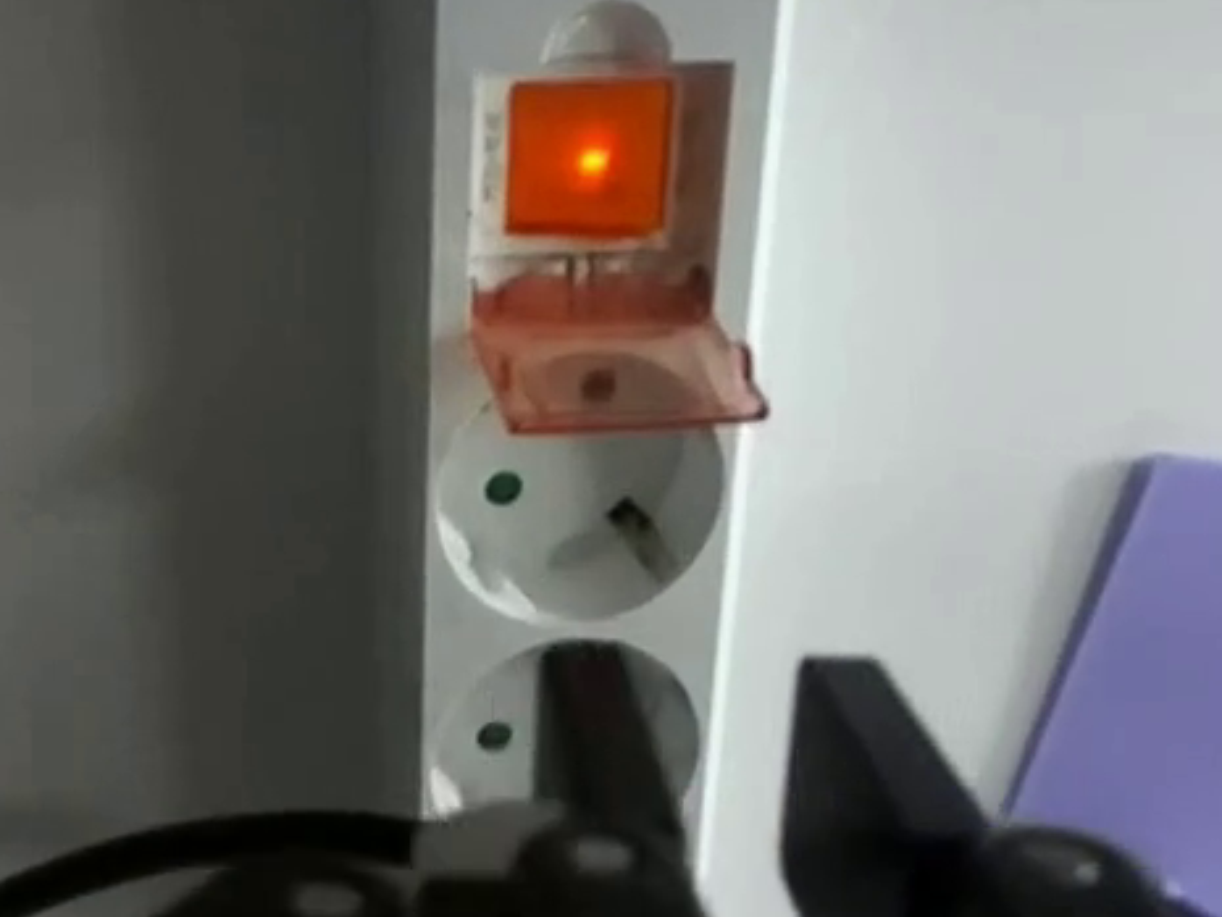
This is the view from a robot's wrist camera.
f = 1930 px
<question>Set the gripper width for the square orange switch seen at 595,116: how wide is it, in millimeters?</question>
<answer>22</answer>
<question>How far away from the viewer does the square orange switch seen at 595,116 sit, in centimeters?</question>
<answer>24.9</answer>
